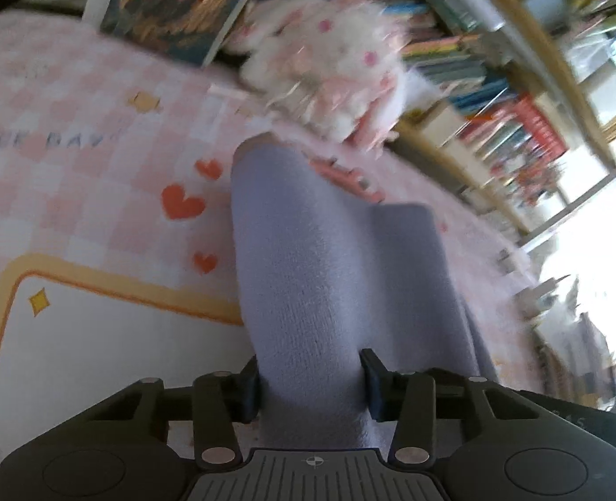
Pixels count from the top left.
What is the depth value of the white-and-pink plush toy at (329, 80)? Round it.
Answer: 34 centimeters
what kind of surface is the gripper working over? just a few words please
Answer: a pink and white checked cloth with hearts
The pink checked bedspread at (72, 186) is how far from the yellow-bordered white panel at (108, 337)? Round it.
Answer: 11 centimeters
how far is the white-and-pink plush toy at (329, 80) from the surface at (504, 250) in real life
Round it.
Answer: 43 centimeters
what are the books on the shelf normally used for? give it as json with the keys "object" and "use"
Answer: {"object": "books", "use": "reading"}
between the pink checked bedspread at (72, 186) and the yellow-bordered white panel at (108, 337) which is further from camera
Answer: the pink checked bedspread
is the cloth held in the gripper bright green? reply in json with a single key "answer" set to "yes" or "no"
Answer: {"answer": "no"}
